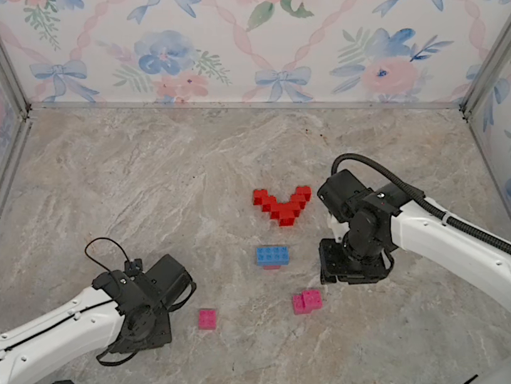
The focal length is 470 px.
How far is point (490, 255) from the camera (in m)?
0.510
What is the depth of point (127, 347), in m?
0.598
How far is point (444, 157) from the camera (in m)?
1.130
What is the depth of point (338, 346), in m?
0.853
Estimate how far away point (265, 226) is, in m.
1.010
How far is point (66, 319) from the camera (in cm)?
53.3
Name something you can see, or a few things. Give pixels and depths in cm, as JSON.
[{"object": "red 2x4 lego brick", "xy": [279, 209], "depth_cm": 100.9}]
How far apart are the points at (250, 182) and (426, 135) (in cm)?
47.2
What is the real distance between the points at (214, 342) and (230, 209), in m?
0.287
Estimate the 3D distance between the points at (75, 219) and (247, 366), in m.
0.472
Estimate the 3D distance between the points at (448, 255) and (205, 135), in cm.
71.5
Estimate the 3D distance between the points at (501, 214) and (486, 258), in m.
0.635
